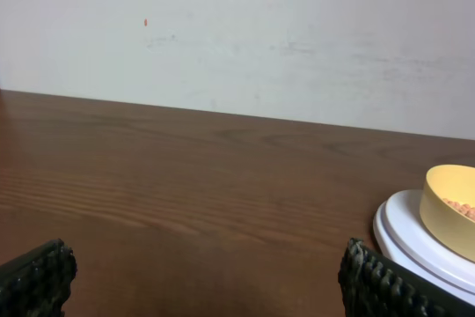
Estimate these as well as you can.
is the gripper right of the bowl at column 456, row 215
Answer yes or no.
No.
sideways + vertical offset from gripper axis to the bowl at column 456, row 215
Right 21.7 cm / down 8.3 cm.
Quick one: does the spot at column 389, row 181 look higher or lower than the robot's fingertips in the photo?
Higher.
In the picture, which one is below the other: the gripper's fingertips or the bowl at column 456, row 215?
The gripper's fingertips.
